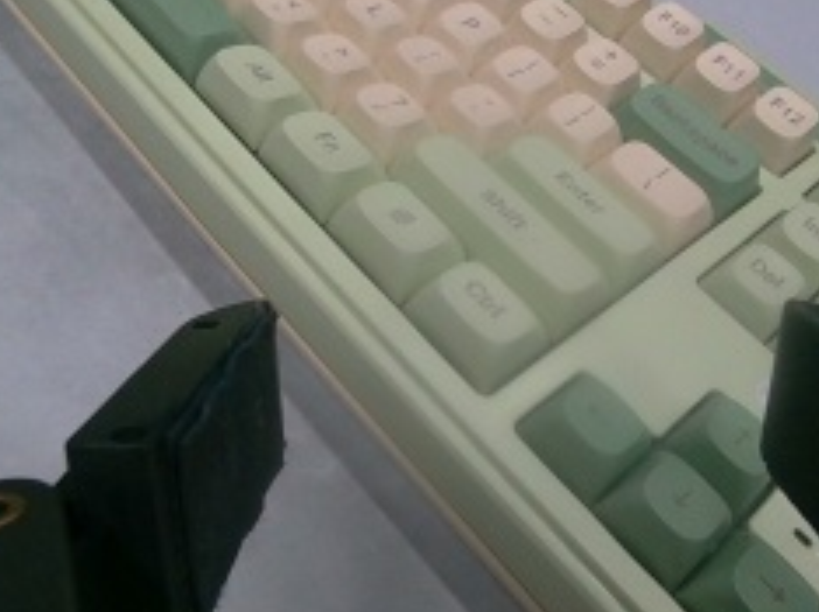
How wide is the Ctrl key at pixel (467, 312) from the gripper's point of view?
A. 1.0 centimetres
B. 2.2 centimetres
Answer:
B.
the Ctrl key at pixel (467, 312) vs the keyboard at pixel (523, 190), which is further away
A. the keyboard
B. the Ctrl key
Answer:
A.
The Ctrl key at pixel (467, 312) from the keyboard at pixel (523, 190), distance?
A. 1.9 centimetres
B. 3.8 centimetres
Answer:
B.
